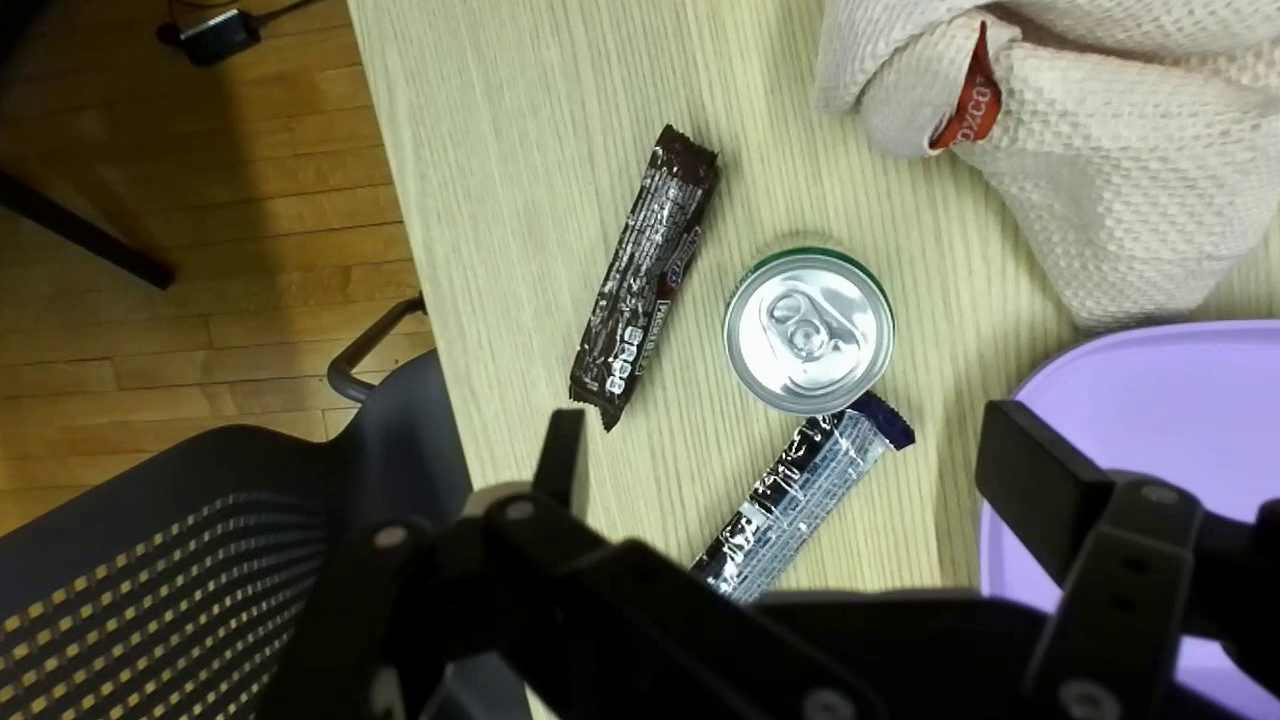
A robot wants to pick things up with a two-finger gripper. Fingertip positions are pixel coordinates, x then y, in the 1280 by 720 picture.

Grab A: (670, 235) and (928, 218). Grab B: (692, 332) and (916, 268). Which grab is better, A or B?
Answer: B

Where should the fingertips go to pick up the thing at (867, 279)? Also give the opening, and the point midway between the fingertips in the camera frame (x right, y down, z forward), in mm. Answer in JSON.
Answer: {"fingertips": [[702, 339], [913, 296]], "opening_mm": 76, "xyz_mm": [58, -12, 266]}

